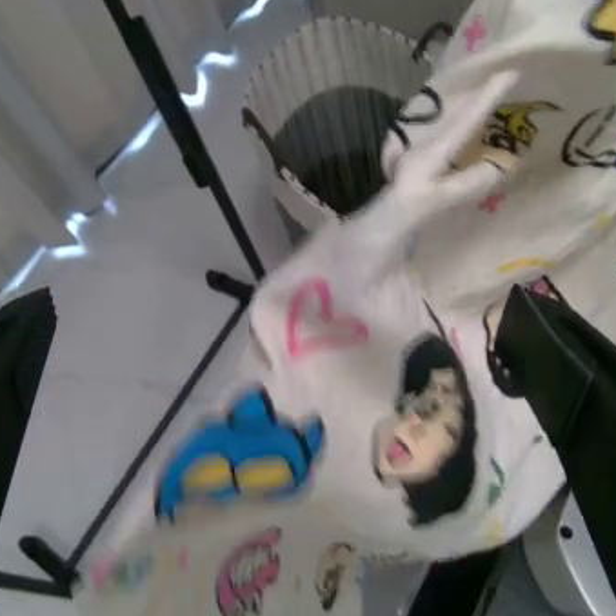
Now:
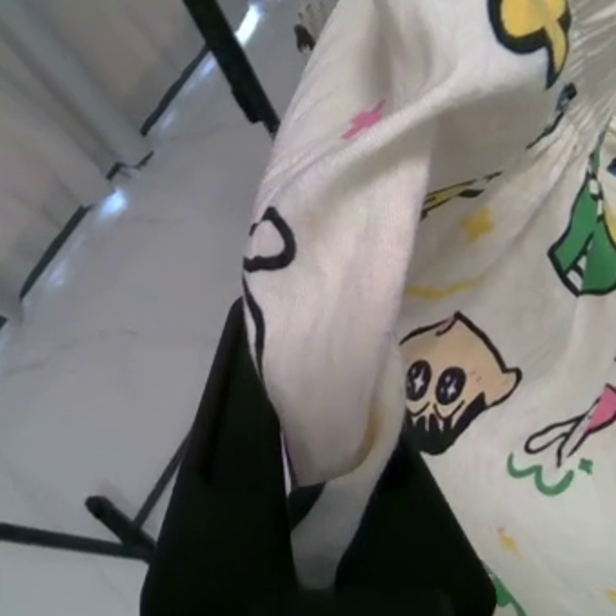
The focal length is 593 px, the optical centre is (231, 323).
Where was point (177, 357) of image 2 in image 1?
[120, 401]
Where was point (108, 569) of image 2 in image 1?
[37, 607]
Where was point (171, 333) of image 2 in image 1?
[115, 378]
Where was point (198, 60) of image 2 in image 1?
[153, 120]
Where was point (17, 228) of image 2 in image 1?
out of view
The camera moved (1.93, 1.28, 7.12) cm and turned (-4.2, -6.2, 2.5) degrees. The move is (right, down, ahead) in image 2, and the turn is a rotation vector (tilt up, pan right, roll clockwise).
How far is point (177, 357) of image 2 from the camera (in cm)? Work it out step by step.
In image 1: (120, 401)
Lens distortion: small
Corrected for the turn = (120, 401) rotated by (4.2, 6.2, -2.5) degrees = (188, 360)
Disparity in x = 188 − 177 = 11 px
Pixels from centre = 188 − 231 = -43 px
Depth = (focal length × move right − pixels from centre × move ahead) / disparity = (593 × 1.93 − (-43) × 7.12) / 11 = (1144.49 − (-306.16)) / 11 = 1450.65 / 11 = 131.9 cm
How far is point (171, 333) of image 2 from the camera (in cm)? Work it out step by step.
In image 1: (115, 378)
Lens distortion: small
Corrected for the turn = (115, 378) rotated by (4.2, 6.2, -2.5) degrees = (182, 337)
Disparity in x = 182 − 171 = 11 px
Pixels from centre = 182 − 231 = -49 px
Depth = (focal length × move right − pixels from centre × move ahead) / disparity = (593 × 1.93 − (-49) × 7.12) / 11 = (1144.49 − (-348.88)) / 11 = 1493.37 / 11 = 135.8 cm
